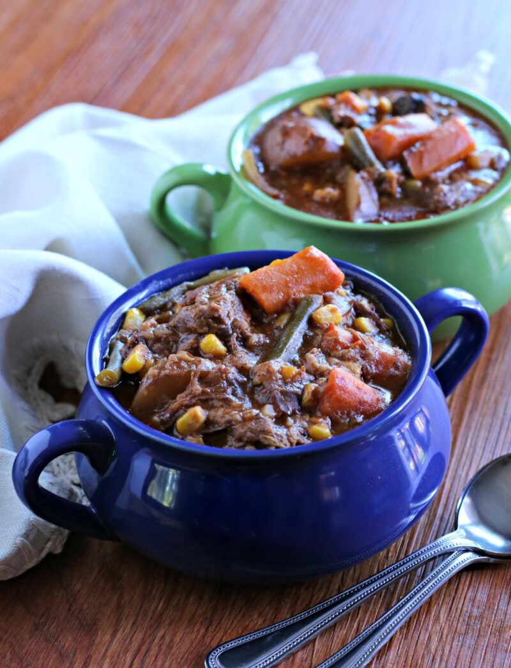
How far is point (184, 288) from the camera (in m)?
0.47
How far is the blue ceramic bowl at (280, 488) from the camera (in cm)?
40.9
